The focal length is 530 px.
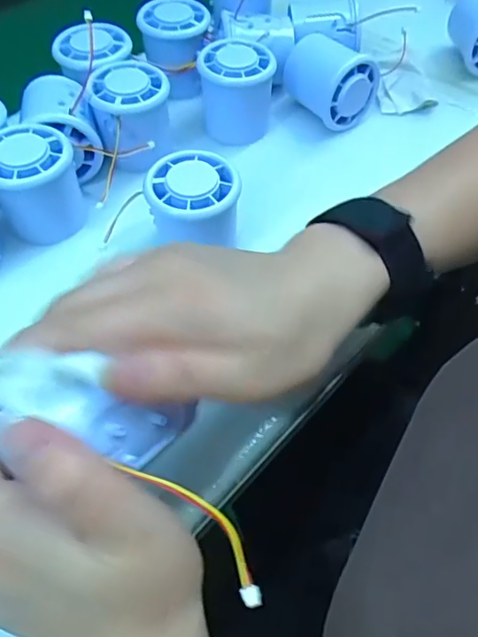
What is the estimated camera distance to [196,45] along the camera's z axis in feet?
1.359

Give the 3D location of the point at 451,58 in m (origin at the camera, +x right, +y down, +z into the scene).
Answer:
(0.195, -0.239, 0.479)

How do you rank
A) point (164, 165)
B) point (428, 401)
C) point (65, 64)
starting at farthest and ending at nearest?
1. point (65, 64)
2. point (164, 165)
3. point (428, 401)

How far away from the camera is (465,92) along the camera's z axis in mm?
450

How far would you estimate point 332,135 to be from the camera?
1.375 ft

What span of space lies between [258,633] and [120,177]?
1.043 ft

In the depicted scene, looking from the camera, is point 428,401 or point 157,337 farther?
point 428,401

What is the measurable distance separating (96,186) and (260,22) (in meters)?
0.183

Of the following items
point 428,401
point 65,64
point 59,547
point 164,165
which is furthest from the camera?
point 65,64

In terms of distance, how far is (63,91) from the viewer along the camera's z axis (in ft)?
1.194

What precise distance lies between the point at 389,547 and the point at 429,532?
1.5 centimetres

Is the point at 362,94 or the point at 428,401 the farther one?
the point at 362,94

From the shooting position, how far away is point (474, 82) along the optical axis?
45.8cm

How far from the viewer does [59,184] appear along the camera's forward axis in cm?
33.5

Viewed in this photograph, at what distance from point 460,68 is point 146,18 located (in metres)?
0.279

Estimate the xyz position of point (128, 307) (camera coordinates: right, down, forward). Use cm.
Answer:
(-3.6, -0.3, 17.3)

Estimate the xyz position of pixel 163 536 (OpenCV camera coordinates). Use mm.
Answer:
(-23, 65, 157)

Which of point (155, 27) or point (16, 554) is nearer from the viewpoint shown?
point (16, 554)

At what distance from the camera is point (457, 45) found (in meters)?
0.476

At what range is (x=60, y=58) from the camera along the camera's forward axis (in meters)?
0.380

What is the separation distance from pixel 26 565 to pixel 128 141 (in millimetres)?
291

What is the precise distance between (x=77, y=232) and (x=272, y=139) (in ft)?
0.550

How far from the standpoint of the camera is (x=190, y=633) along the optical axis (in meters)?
0.174
